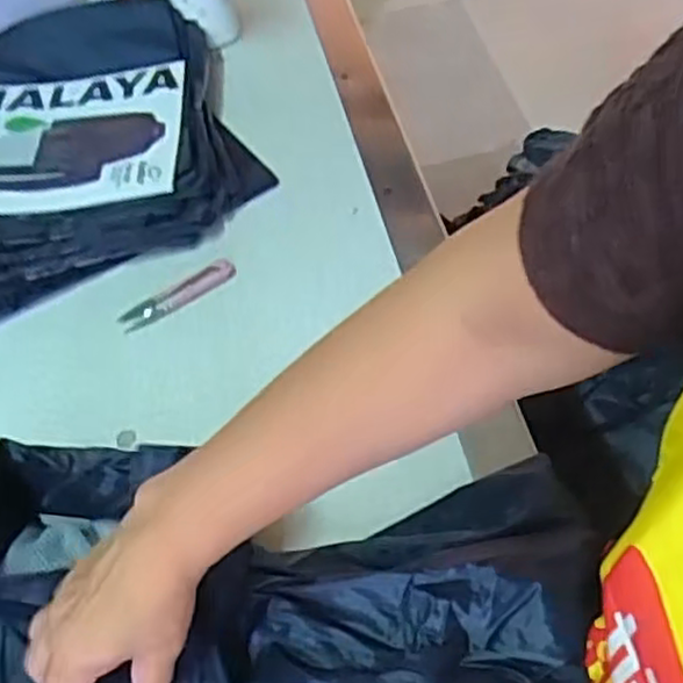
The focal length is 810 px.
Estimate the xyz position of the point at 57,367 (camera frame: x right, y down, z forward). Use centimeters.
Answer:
(-22.3, 2.6, 69.1)

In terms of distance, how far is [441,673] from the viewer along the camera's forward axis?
43.0 cm

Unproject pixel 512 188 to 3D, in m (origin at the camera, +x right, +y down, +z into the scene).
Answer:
(0.241, -0.207, 1.133)

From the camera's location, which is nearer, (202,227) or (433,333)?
(433,333)

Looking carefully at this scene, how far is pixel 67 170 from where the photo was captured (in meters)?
0.82

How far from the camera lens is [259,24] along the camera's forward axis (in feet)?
3.33

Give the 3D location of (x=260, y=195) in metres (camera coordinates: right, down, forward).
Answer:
(-0.070, -0.130, 0.795)

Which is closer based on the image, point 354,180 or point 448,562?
point 448,562

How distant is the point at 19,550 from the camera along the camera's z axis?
53.5 cm

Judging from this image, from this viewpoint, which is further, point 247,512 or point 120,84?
point 120,84

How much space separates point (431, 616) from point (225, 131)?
56.7cm

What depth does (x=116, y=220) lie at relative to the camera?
77.4cm

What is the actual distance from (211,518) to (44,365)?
0.35 metres

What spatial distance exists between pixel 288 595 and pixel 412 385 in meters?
0.18

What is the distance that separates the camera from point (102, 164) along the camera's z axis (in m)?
0.82

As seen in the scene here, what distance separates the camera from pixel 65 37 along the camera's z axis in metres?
0.96

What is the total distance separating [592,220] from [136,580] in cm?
27.7

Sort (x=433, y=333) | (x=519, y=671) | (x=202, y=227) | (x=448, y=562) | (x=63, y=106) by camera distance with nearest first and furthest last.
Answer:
(x=433, y=333)
(x=519, y=671)
(x=448, y=562)
(x=202, y=227)
(x=63, y=106)

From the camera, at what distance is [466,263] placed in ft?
1.18

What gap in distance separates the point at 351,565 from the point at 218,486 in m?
0.15

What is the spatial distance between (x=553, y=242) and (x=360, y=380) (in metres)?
0.12

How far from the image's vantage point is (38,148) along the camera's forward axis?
0.85 meters

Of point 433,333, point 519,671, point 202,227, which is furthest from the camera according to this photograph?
point 202,227
